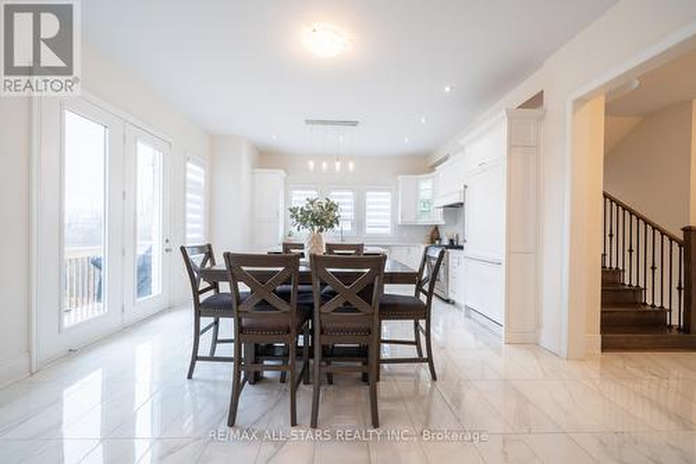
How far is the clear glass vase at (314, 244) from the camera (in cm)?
311.9
